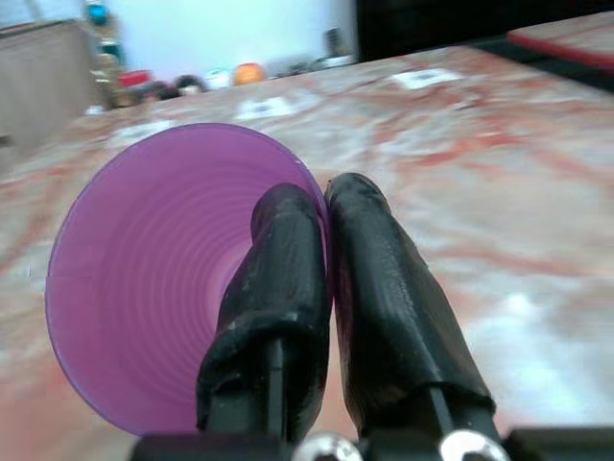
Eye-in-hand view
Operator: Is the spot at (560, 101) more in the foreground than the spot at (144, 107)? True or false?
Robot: true
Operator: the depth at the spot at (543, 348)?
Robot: 8.0 in
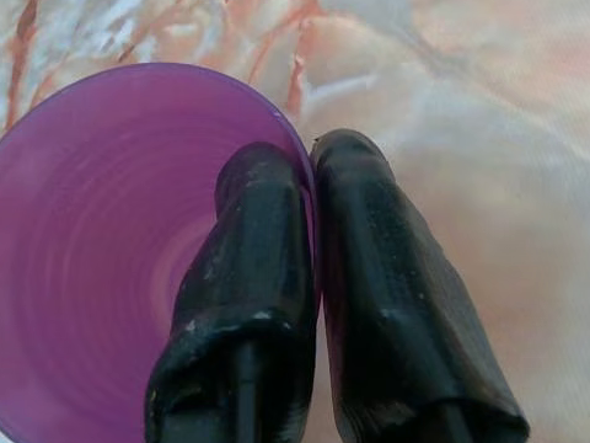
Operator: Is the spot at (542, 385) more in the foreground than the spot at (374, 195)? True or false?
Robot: false
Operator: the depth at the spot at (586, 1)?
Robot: 6.4 in
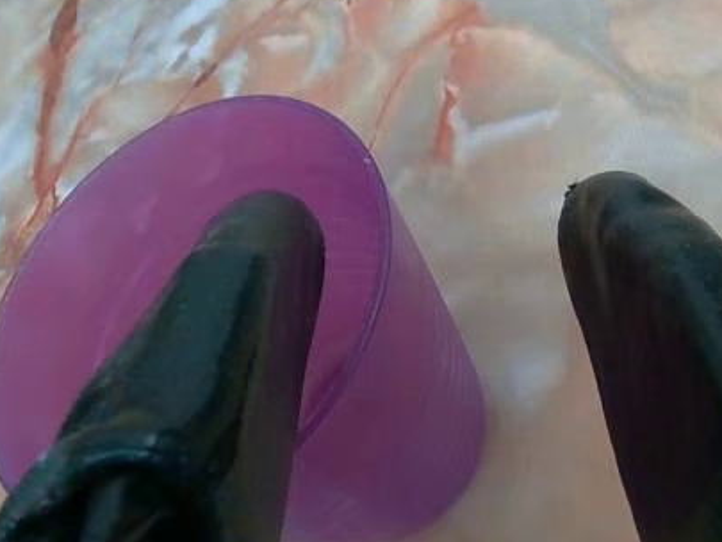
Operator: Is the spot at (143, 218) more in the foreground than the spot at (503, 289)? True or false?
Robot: true
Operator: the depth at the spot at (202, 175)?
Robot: 5.6 in
